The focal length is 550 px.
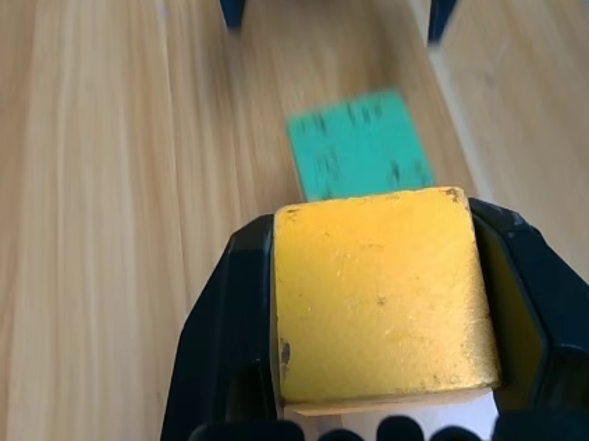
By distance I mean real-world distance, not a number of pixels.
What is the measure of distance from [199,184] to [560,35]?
0.661 ft

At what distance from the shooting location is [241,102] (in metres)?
0.286

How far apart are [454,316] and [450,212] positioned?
0.022 meters

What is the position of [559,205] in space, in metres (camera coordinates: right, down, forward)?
(0.118, -0.007, 0.243)

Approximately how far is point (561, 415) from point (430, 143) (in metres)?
0.212

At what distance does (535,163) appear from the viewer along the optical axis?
0.253 meters

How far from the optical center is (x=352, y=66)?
288 mm

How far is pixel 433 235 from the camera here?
113 mm

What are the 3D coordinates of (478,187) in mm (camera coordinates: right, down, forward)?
(84, -15, 251)

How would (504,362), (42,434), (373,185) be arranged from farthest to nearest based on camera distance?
(42,434) > (373,185) > (504,362)

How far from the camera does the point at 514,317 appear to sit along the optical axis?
94 mm

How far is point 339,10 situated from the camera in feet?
1.003

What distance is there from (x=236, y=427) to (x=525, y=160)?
0.226 meters

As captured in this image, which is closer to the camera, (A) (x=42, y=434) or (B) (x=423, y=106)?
(A) (x=42, y=434)

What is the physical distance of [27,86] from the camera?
306 mm

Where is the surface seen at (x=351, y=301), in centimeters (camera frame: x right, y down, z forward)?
(1.1, 1.6, 10.9)

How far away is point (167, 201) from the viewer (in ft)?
0.874

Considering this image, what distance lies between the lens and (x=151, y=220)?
0.263 metres

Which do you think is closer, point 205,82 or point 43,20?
point 205,82

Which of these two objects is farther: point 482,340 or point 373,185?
point 373,185

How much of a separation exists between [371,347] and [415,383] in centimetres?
1.0

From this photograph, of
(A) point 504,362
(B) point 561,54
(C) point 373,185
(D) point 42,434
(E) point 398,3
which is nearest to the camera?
(A) point 504,362

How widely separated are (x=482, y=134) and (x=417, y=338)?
0.183 m
